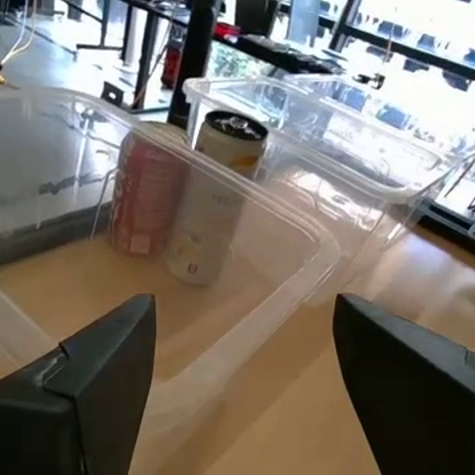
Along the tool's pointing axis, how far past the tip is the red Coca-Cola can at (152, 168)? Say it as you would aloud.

two hundred sixty-four millimetres

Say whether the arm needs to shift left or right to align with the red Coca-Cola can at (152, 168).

left

